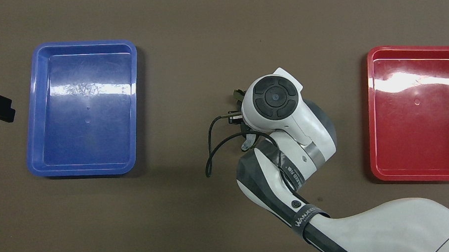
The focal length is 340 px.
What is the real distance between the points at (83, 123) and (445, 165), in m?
0.907
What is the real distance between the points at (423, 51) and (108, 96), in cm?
80.0
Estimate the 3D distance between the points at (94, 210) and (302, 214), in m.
0.590
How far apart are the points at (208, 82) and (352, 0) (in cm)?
43.2
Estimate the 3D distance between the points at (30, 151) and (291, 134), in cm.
67.2
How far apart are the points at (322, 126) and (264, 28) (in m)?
0.434
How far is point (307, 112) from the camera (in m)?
0.521
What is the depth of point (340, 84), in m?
0.874
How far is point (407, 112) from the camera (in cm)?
85.1
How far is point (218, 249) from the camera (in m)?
0.817
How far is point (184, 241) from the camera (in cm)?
82.0
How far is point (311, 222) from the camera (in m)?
0.455
